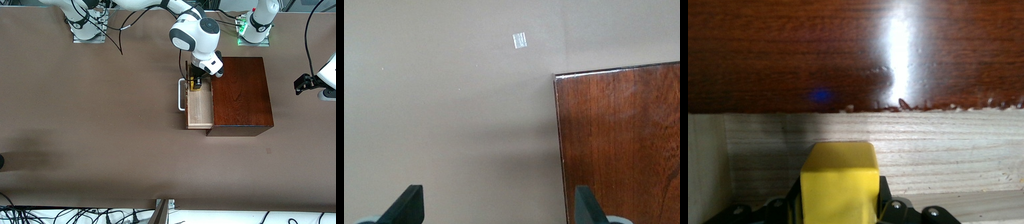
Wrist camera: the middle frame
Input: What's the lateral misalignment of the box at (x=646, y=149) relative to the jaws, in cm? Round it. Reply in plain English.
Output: Compared with the fingertips, the box at (x=646, y=149) sits off to the side by 18 cm right.
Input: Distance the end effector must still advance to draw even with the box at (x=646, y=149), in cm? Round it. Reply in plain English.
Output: Looking down the gripper's axis, the fingertips are behind the box at (x=646, y=149) by 16 cm.
